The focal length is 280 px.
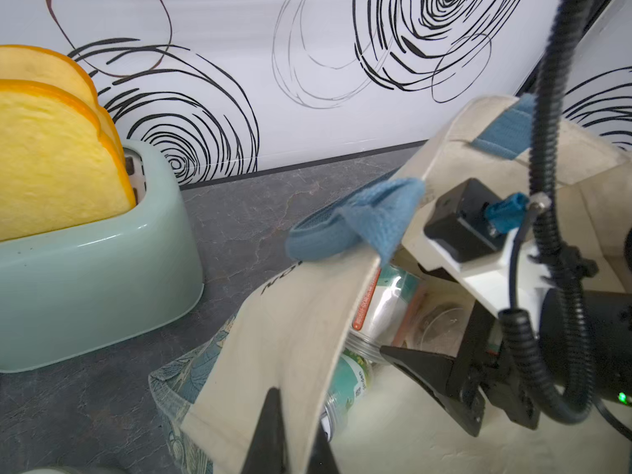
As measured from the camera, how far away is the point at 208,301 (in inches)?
13.57

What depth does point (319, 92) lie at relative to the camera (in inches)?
18.90

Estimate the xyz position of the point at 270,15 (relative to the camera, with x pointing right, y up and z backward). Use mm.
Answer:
(-63, 274, -372)

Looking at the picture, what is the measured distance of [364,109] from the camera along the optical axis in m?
0.543

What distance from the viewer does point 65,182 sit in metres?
0.188

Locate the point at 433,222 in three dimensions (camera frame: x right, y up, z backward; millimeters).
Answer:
(64, 7, -164)

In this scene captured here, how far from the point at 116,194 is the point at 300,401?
8.64 inches

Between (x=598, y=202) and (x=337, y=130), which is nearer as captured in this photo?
(x=598, y=202)

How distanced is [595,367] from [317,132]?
0.471 m

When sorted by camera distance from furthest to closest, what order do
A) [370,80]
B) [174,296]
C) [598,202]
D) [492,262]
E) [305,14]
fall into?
[370,80] → [305,14] → [174,296] → [598,202] → [492,262]

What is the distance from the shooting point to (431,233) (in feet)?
0.551

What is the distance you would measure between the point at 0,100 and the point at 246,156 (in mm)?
364

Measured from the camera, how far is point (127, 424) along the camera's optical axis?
25.7cm

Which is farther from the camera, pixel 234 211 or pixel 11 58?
pixel 234 211

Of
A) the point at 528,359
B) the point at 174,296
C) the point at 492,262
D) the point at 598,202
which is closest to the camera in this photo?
the point at 528,359

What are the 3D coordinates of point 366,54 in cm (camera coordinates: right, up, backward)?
(7.9, 27.5, -46.9)

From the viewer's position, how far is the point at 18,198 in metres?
0.178

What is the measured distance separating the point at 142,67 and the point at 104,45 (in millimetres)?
43

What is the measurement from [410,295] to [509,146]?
14.6cm

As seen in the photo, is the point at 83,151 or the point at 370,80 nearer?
the point at 83,151

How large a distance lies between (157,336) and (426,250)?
0.994 ft

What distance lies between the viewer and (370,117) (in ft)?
1.843

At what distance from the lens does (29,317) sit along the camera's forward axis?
20.5cm
